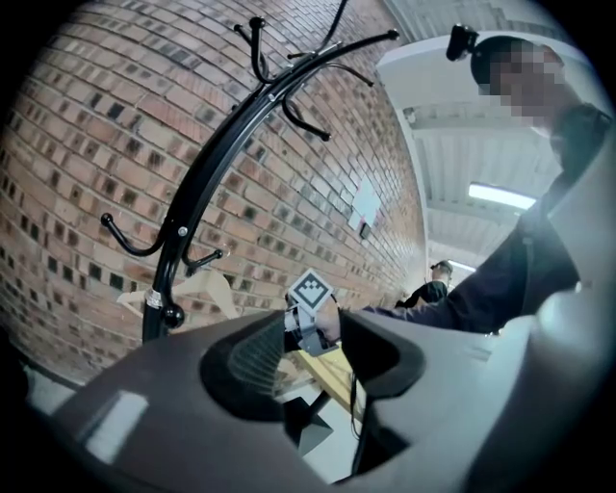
**Question:** Say how far the spot at pixel 211,262 is from the pole near 198,183. Round it. Tell me briefly.
**Answer:** 32 cm

**Question:** What distance separates the pole near 198,183 from the camera? Round it. Tell me briefly.
**Answer:** Depth: 16 cm.

**Question:** Would the spot at pixel 267,290 be farther from the viewpoint than the spot at pixel 441,196?
**Answer:** no

**Question:** What distance separates the spot at pixel 307,246 from the camera? Round it. Tell me briefly.
**Answer:** Approximately 62 cm.

**Question:** How much is the distance from the spot at pixel 302,122 to the spot at pixel 190,144? Round it. Answer in a sentence.
**Answer:** That's roughly 31 cm.

